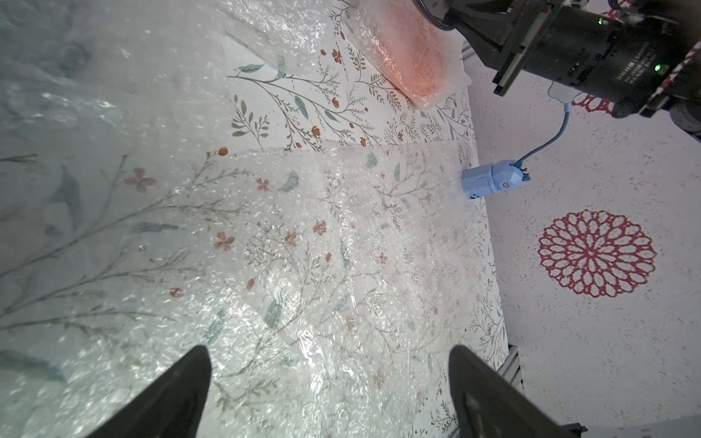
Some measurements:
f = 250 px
How much distance separates the camera from the surface at (339, 155) (mm)? No need to be exact.
=> 265
How much distance separates the camera from the surface at (447, 410) (mm)? No need to be exact.
=> 360
How much distance separates the camera from the surface at (333, 425) (mm)? No need to be exact.
=> 219
How much distance separates the camera from the surface at (60, 164) (mm)? No need to be exact.
=> 119
How much distance separates the camera from the surface at (565, 180) (mm)? No need to be exact.
=> 600
How much distance separates the camera from the surface at (414, 126) (mm)? No need to be exact.
=> 399
